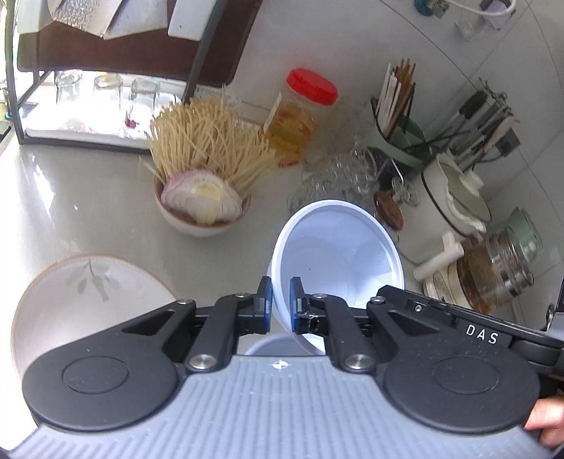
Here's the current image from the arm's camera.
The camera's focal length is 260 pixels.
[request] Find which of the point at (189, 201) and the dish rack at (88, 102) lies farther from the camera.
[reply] the dish rack at (88, 102)
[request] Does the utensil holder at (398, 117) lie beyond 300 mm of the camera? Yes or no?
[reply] yes
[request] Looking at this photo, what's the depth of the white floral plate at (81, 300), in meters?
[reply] approximately 0.198 m
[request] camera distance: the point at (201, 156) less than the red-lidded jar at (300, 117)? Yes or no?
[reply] yes
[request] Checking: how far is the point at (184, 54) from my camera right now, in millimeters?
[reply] approximately 301 mm
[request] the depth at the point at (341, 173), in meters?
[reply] approximately 0.339 m
